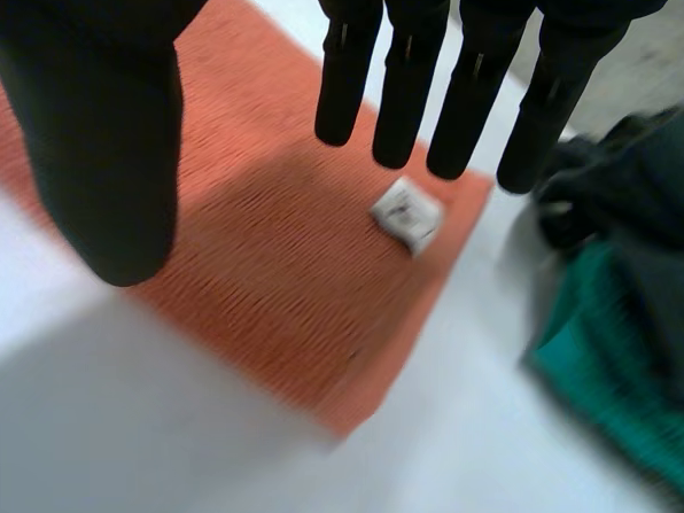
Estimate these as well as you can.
(1) Give the depth of the small white tag at (405,216) relative to the camera.
Solution: 244 millimetres
(2) How far into the scene is the teal garment at (623,383), counting from the camera?
Solution: 182 millimetres
(3) Find the distance between the point at (432,444) and the camera.
Solution: 171 millimetres
(4) Report the depth difference of the point at (248,311) with respect to the point at (6,372).
Solution: 48 millimetres
(5) Please tell me whether the point at (261,405) or the dark garment at (645,214) is farther from the camera.
Solution: the dark garment at (645,214)
(6) So how far away from us is the point at (193,448) in this picture?
Solution: 129 millimetres
(7) Is it the case that the point at (414,492) is closer to the camera than the point at (303,290)? Answer yes or no.
Solution: yes
